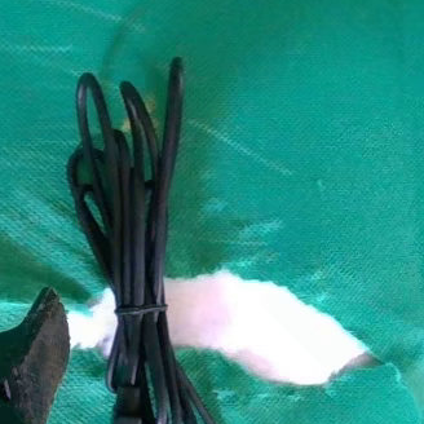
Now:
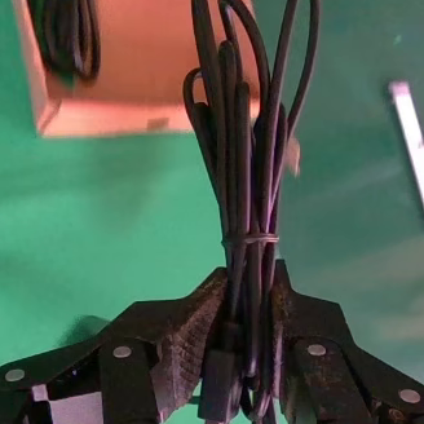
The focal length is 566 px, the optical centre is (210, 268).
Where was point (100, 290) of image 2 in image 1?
out of view
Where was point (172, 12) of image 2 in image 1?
out of view
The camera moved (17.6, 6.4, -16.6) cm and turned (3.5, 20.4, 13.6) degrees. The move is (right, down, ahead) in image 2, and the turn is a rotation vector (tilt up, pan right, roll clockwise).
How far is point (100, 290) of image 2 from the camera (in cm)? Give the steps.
In image 1: out of view, so can't triangulate
Depth by eye ≈ 42.0 cm
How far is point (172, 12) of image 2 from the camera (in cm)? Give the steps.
In image 1: out of view, so can't triangulate
Depth by eye ≈ 48.5 cm
